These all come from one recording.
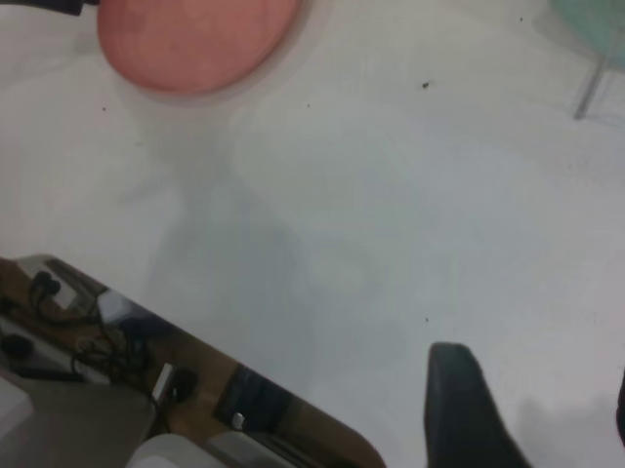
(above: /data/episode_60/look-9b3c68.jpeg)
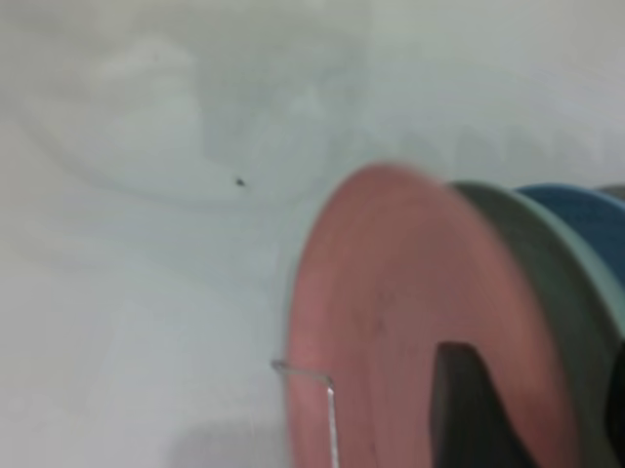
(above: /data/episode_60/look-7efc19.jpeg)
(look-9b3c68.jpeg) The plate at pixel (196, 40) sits 53 centimeters from the camera.
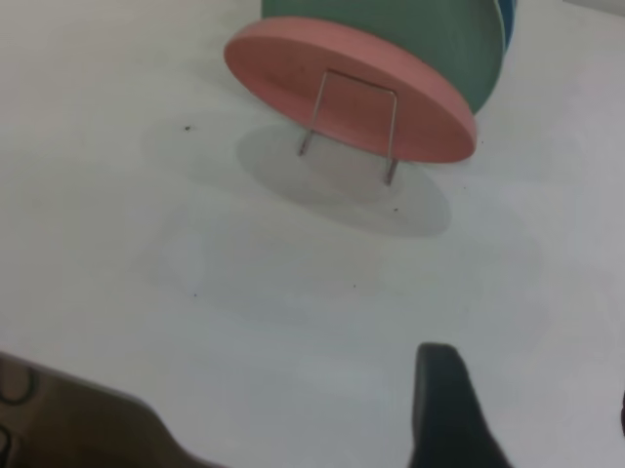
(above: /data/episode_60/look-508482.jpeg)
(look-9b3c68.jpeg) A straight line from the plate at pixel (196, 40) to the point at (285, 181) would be 17 centimeters long.
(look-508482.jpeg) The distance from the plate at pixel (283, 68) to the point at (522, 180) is 24 centimeters.
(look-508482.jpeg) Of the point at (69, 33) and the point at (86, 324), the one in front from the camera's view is the point at (86, 324).
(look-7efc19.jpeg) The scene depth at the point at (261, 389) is 33 centimeters.
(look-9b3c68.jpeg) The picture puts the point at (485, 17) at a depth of 44 centimeters.
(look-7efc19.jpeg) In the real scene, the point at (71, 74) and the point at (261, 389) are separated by 22 centimeters, point to point.
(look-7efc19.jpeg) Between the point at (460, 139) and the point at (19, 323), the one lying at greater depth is the point at (460, 139).
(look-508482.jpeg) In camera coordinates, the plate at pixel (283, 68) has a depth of 47 centimeters.
